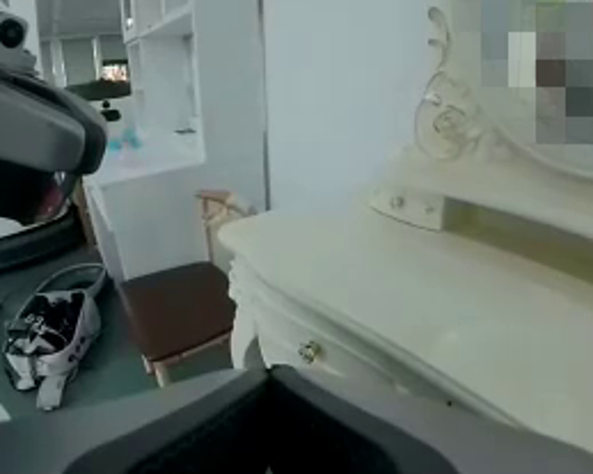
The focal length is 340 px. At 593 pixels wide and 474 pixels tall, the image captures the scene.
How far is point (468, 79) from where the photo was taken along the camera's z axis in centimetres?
58.8

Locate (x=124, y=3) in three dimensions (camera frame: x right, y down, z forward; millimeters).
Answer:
(-902, -1231, 1462)

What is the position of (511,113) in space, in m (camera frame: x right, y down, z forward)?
(0.398, -0.220, 0.556)

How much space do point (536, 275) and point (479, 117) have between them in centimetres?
31.2

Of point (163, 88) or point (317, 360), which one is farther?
point (163, 88)

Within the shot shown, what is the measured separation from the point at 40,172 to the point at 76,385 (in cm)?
135.2

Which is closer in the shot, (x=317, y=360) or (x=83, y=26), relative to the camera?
(x=317, y=360)

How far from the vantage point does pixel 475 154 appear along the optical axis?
0.636 metres

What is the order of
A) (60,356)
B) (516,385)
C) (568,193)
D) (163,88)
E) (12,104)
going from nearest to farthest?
(12,104), (516,385), (568,193), (60,356), (163,88)

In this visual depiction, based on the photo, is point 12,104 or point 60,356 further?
point 60,356

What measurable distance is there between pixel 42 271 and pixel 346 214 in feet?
6.408

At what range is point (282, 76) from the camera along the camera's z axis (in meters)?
1.081

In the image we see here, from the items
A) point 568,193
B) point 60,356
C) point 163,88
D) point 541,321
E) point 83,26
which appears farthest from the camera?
point 83,26

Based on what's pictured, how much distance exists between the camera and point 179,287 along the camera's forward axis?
1089mm

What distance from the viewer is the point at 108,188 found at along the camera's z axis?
950mm

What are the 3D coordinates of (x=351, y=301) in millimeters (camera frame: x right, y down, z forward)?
(73, 85, 454)

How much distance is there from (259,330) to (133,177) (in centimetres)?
66.3

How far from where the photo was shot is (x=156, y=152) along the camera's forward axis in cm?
124.3

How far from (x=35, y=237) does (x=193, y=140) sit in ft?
4.229

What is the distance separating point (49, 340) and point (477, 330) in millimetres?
1410

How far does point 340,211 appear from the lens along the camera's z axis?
71.6 cm

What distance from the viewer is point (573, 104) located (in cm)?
47.8

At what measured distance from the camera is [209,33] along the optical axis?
975 mm
